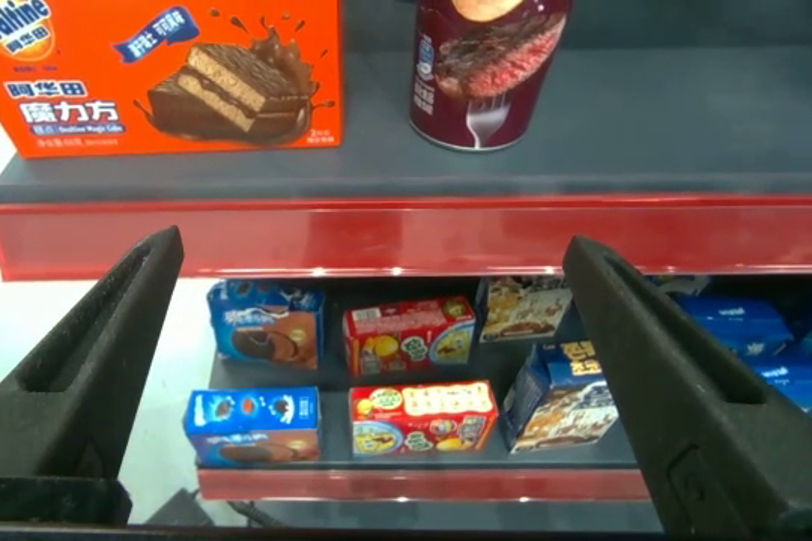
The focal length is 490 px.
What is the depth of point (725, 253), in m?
0.237
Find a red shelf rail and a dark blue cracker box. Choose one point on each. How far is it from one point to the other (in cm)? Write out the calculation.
Red shelf rail: pixel (680, 233), depth ~ 23.5 cm
Dark blue cracker box: pixel (251, 427), depth ~ 47.9 cm
Offset in the image plane ~ 29.8 cm
Depth offset = 47.9 - 23.5 = 24.4 cm
Straight-line distance = sqrt(offset in the image plane**2 + depth offset**2) = sqrt(29.8**2 + 24.4**2) = 38.5 cm
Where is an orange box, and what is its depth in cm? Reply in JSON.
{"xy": [145, 75], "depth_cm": 22.8}
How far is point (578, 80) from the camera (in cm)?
29.3
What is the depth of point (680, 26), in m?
0.340
